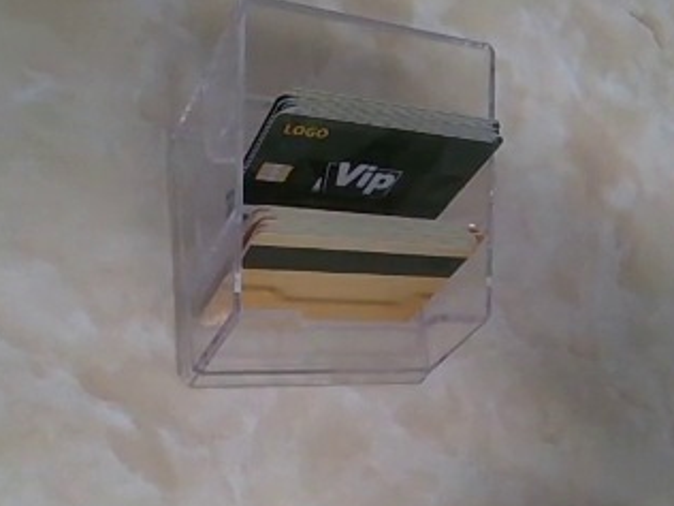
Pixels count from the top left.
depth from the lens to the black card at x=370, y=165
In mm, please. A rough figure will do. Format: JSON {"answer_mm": 293}
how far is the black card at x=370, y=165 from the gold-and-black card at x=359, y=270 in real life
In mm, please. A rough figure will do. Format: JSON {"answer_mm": 36}
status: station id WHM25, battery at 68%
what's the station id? the station id is WHM25.
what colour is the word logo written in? the word logo is yellow-orange.
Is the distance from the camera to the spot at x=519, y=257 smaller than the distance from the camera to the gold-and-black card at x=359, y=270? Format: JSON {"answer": false}
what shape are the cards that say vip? they're rectangular with rounded corners.
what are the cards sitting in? the cards are in a clear plastic box.
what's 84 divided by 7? 84 divided by 7 is 12.
